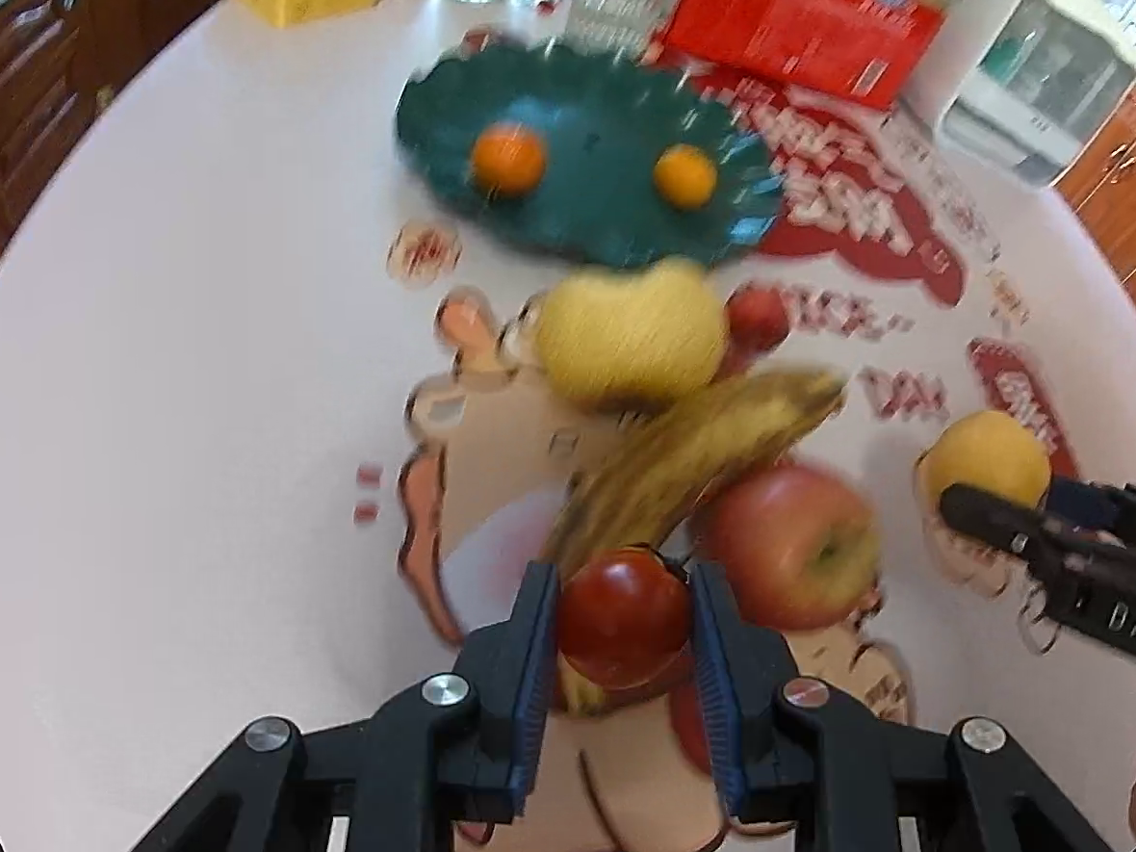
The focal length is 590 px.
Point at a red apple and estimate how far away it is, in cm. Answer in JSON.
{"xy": [791, 536], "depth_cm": 18.6}
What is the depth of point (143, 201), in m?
0.243
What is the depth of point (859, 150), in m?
0.477
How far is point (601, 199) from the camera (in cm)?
31.7
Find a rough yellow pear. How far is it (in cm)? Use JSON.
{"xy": [609, 337], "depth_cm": 20.5}
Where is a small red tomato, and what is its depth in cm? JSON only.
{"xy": [626, 614], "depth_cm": 10.5}
